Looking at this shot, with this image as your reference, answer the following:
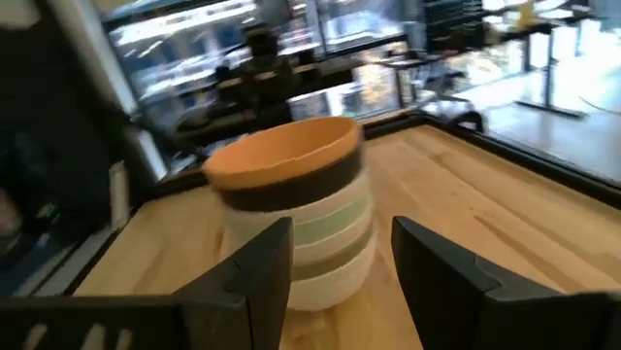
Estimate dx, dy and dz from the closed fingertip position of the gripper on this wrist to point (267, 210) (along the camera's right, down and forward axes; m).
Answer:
(-0.049, 0.009, 0.144)

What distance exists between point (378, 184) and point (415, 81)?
129.72 inches

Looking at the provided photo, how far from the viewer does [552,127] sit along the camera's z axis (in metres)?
2.721

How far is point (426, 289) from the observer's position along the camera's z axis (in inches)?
3.16

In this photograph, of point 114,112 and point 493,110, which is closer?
point 114,112

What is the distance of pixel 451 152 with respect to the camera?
62.0 centimetres

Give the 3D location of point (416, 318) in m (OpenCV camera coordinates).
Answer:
(0.028, 0.040, 0.087)

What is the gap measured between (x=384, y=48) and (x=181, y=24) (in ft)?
7.217

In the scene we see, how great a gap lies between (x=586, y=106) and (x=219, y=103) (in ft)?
11.859

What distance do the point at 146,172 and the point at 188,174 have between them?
3.94 inches

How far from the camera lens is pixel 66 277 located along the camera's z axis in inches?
20.76

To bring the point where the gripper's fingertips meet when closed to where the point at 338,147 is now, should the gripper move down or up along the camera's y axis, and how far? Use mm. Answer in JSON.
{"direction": "up", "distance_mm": 41}

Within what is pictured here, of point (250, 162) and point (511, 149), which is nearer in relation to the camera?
point (250, 162)

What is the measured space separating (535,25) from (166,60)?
3.522 m

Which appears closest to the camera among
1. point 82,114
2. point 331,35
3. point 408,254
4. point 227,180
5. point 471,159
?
point 408,254

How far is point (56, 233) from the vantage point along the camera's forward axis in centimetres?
76.2

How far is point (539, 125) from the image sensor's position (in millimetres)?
2829

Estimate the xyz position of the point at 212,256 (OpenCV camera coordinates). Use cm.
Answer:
(-15.8, 12.4, 48.3)

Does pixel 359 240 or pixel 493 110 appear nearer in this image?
pixel 359 240

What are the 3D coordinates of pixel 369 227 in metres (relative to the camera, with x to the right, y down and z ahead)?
(0.050, 0.049, 0.299)

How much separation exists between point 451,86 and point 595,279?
374.0 cm

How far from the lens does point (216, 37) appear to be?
11.168ft

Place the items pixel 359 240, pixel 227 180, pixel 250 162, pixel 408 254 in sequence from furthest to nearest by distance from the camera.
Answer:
pixel 250 162
pixel 359 240
pixel 227 180
pixel 408 254

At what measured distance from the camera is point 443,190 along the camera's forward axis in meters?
0.500

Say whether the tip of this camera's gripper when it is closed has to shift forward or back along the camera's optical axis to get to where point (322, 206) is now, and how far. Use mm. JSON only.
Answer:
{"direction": "forward", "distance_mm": 146}

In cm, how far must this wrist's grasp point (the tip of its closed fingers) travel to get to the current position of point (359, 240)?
18.4

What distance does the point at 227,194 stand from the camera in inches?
10.19
